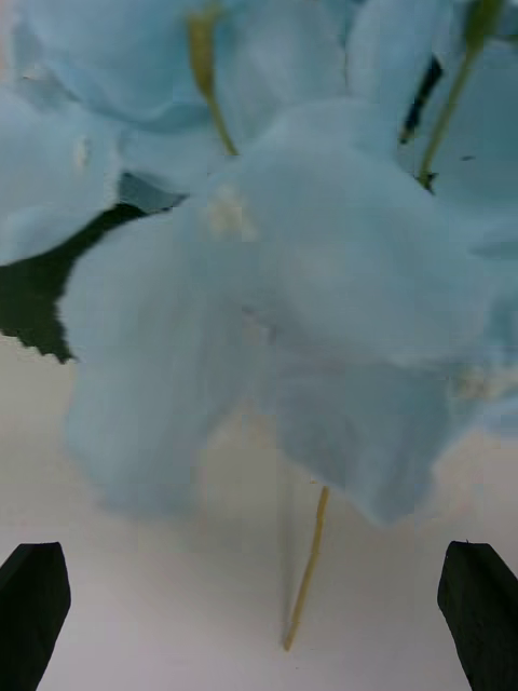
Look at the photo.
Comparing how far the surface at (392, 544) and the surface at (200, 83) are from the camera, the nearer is the surface at (200, 83).
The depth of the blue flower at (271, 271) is 5 centimetres.
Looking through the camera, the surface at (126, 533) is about 18 centimetres away.
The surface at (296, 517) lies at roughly 18 centimetres from the camera.
